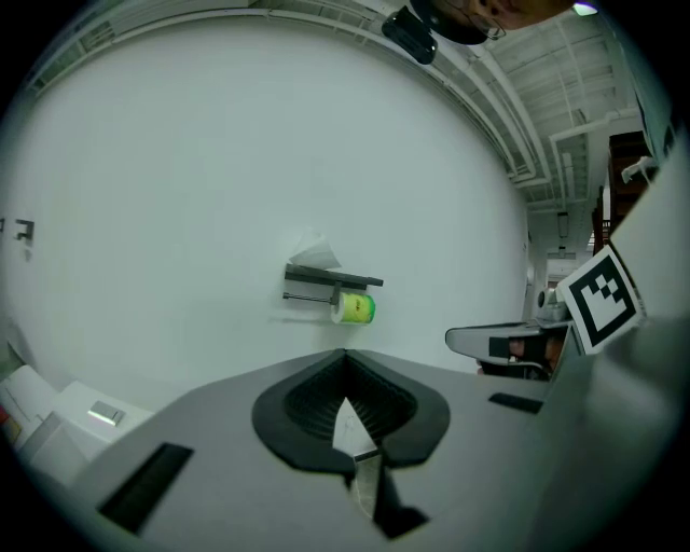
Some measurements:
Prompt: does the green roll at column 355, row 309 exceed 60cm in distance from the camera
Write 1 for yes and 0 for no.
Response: 0

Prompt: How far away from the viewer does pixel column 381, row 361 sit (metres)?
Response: Estimated at 0.088m.

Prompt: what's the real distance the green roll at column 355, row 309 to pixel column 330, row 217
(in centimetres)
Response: Approximately 30.4cm.

